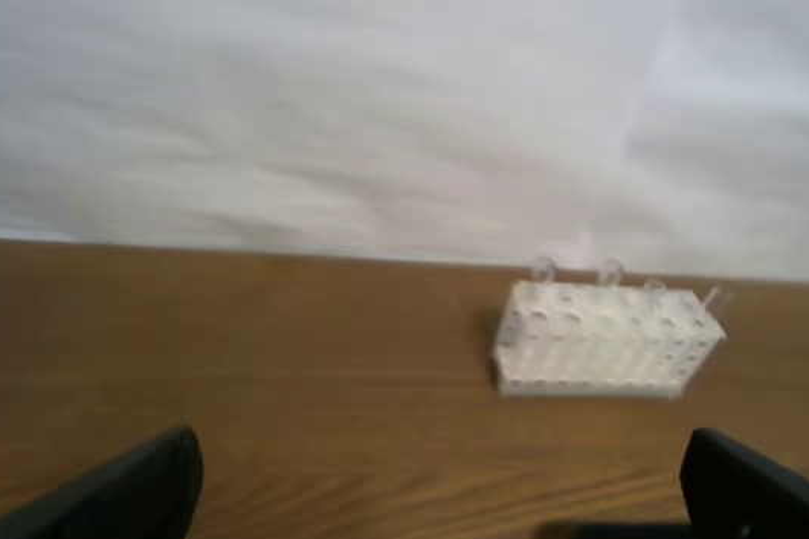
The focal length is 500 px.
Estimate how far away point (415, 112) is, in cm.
46.7
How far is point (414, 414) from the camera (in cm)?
42.3
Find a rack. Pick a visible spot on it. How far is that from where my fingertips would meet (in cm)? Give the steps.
Where the fingertips would meet: at (439, 459), depth ≈ 9.6 cm
Rack: at (609, 339), depth ≈ 41.2 cm
Ahead = object depth − fingertip depth = 41.2 − 9.6 = 31.6 cm
Right of the fingertips ≈ 14.3 cm
Down from the fingertips ≈ 1.7 cm
Total distance = √(ahead² + right² + down²) = √(31.6² + 14.3² + 1.7²) = 34.7 cm
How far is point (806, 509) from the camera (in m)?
0.064
